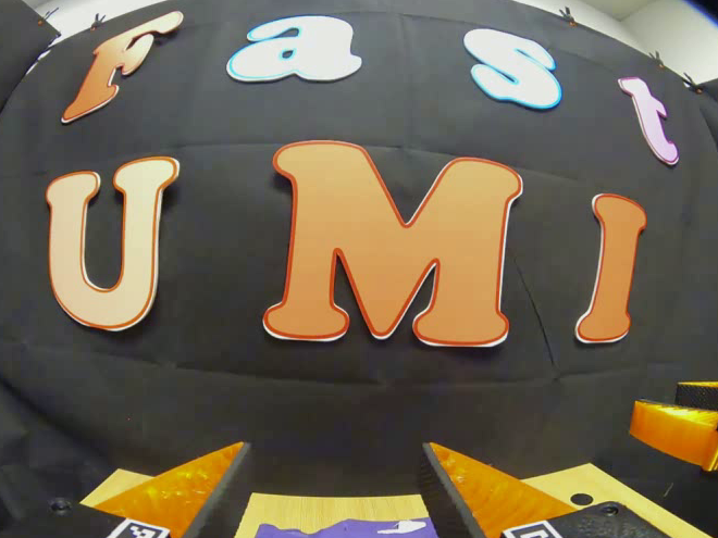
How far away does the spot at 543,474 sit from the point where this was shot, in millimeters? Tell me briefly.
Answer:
581 mm or so.
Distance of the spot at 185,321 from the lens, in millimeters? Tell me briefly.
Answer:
Approximately 485 mm.
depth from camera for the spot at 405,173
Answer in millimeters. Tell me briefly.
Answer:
Roughly 495 mm from the viewpoint.
